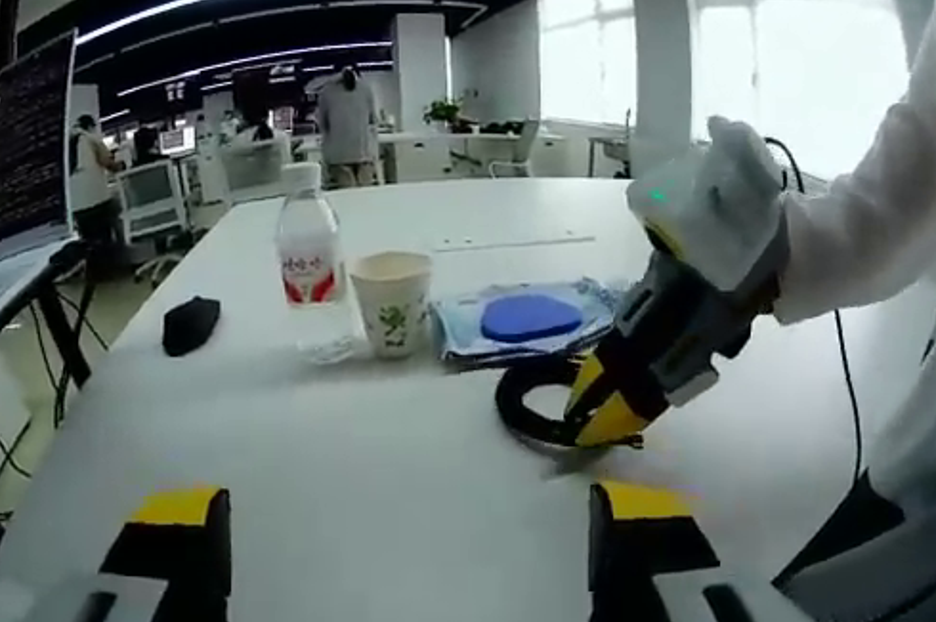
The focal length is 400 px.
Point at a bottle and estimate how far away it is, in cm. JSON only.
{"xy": [308, 229], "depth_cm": 30.5}
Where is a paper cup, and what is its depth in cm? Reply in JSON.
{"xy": [381, 283], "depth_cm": 32.2}
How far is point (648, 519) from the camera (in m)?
0.077
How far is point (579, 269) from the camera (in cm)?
52.7
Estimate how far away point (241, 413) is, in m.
0.303
